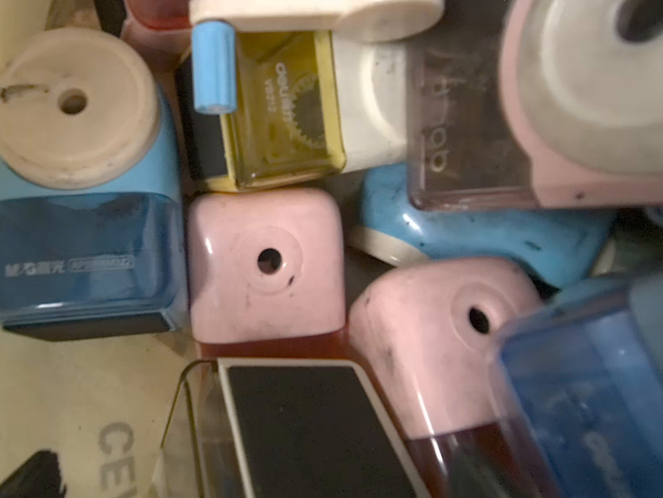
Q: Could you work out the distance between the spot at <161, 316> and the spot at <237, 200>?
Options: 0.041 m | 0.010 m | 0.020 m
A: 0.041 m
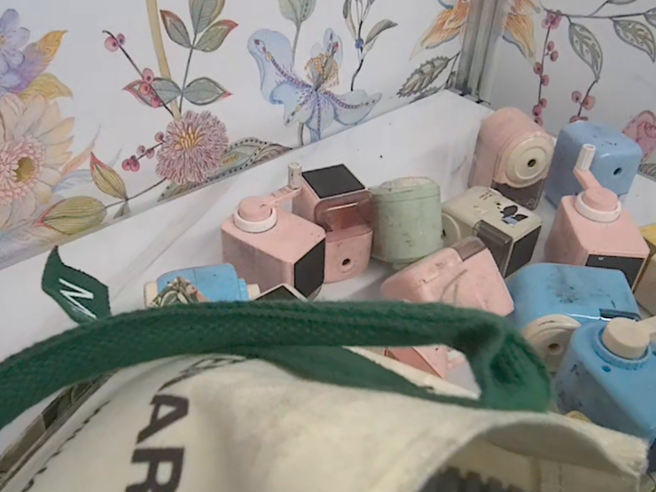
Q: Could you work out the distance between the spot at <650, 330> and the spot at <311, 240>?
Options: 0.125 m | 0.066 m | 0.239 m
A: 0.239 m
